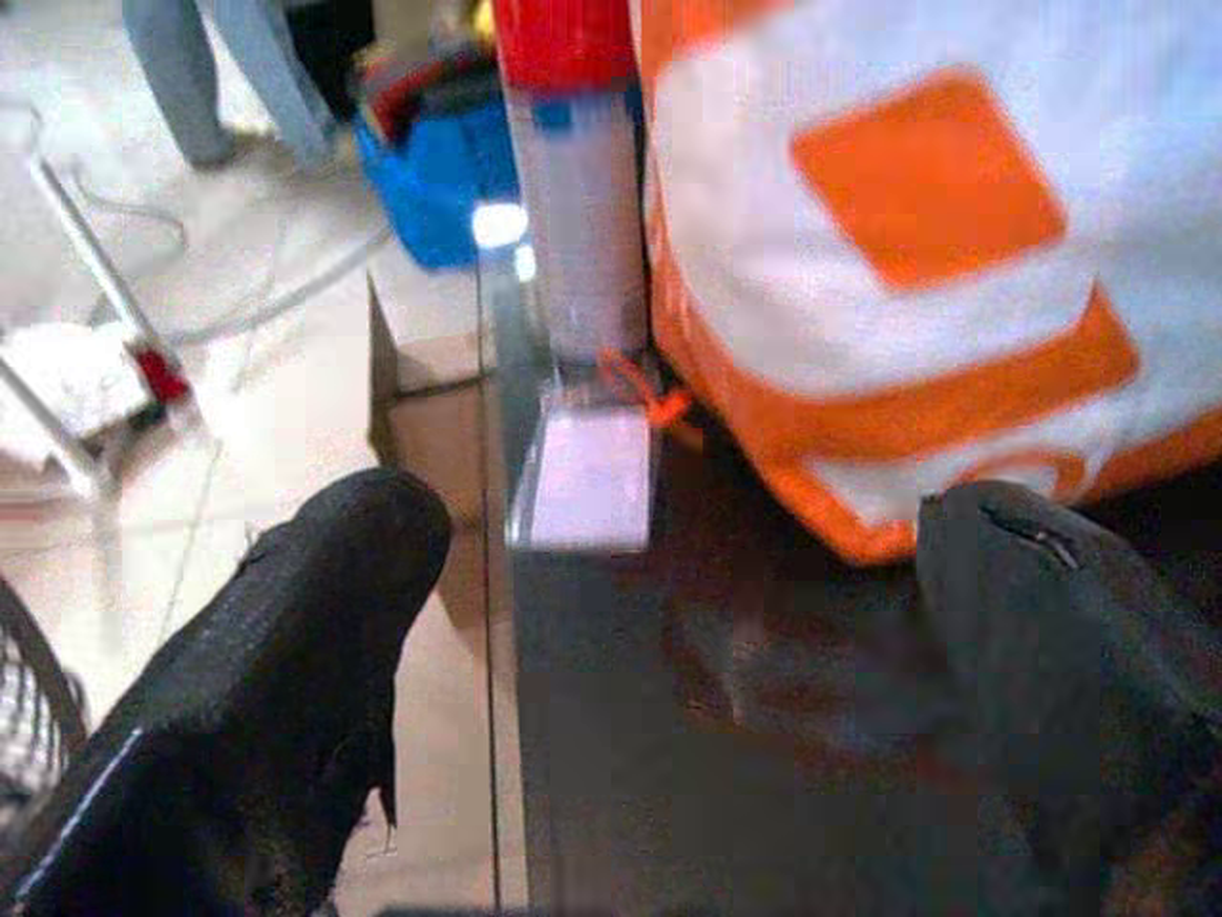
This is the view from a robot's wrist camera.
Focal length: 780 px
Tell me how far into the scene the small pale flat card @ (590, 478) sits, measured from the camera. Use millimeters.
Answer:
~379 millimeters
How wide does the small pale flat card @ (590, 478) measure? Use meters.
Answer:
~0.054 meters
